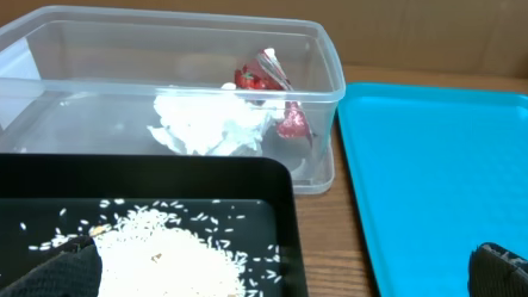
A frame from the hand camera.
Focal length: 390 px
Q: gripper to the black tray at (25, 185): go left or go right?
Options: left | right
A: left
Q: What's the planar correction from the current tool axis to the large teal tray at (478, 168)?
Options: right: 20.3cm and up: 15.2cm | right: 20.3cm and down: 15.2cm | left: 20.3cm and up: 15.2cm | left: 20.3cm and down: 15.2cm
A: right: 20.3cm and down: 15.2cm
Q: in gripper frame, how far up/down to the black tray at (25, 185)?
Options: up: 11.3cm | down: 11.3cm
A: down: 11.3cm
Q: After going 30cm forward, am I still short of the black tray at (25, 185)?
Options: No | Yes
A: No
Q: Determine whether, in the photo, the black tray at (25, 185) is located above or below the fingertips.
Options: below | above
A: above
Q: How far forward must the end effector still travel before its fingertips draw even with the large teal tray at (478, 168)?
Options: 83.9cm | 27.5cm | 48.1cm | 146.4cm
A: 27.5cm
